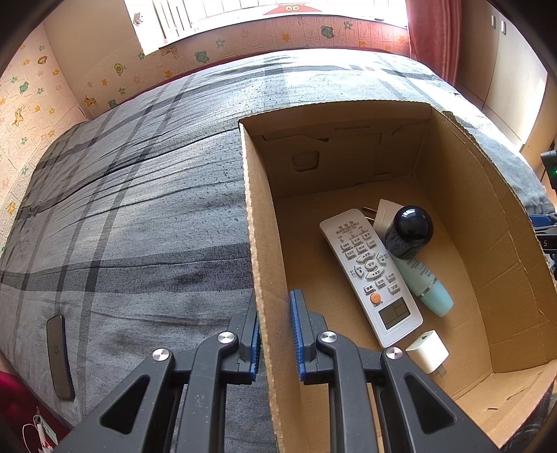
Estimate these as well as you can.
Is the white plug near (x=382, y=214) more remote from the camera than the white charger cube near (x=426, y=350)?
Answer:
yes
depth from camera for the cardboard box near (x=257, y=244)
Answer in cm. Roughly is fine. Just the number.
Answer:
11
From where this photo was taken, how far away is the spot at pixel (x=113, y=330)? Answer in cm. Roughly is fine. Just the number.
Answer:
20
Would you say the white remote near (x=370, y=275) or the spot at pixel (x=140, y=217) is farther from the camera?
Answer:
spot at pixel (x=140, y=217)
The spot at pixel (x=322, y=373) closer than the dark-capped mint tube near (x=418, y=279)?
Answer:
yes
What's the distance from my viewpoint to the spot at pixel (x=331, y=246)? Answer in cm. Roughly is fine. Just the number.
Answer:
19
